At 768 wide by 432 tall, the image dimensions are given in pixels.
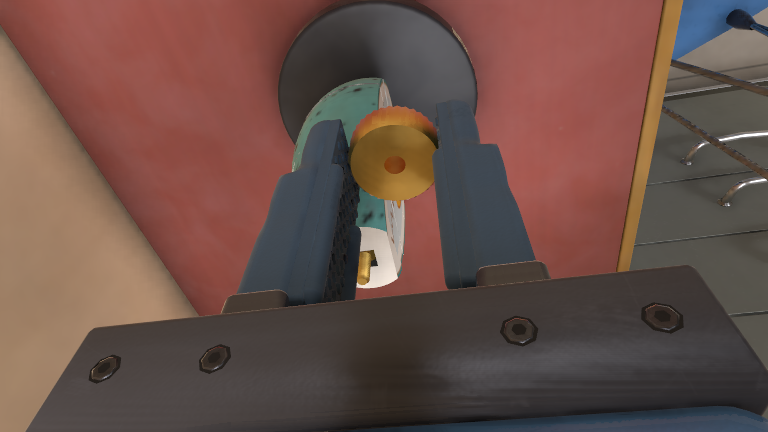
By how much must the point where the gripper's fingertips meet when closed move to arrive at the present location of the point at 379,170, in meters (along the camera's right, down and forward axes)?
(-0.005, 0.008, -0.006)

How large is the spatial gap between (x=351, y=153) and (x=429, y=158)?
24 millimetres

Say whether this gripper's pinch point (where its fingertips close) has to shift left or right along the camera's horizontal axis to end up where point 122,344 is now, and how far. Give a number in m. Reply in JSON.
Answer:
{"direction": "left", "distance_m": 0.045}

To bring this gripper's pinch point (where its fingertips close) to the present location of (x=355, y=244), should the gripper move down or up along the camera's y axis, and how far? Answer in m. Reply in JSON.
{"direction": "down", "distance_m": 0.031}

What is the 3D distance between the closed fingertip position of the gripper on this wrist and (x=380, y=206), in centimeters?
4.1

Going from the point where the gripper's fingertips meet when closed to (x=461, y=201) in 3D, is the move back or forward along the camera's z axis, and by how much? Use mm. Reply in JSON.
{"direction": "back", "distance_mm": 51}

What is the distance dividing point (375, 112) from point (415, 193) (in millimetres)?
29

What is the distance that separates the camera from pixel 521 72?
1.034 feet

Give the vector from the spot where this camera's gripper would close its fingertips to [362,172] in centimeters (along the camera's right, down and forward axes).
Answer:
(-1.1, 0.9, -0.6)

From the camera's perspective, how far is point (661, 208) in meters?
0.752

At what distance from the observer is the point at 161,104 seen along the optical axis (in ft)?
1.107

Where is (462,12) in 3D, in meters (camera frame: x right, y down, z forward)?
(0.050, -0.130, 0.292)

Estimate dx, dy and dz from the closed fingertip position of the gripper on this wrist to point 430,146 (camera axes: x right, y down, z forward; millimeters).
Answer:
(11, 1, -12)

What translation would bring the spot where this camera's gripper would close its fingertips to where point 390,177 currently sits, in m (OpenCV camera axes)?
(-0.002, 0.010, -0.005)

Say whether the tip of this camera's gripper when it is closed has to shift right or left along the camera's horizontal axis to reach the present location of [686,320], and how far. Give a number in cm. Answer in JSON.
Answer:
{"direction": "right", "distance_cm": 3.4}

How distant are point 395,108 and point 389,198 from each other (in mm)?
29

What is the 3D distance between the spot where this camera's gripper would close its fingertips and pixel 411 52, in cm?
15.6

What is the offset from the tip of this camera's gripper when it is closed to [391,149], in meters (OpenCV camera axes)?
(-0.001, 0.002, -0.011)

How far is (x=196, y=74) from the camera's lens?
1.057ft

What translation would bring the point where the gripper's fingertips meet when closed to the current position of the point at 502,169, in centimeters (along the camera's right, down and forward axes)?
(2.4, 1.2, -4.5)
